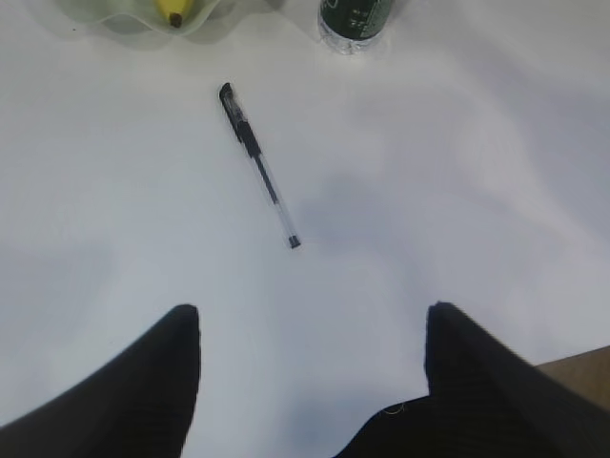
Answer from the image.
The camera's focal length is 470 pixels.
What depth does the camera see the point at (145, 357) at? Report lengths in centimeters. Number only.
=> 9.1
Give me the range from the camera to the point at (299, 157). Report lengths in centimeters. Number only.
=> 39.5
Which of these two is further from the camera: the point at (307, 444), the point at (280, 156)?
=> point at (280, 156)
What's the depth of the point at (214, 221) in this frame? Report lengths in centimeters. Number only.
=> 37.1
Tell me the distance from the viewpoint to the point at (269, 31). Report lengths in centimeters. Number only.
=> 42.2
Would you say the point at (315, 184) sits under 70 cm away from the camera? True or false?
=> True
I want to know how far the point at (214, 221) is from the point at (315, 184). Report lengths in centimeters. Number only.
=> 8.9
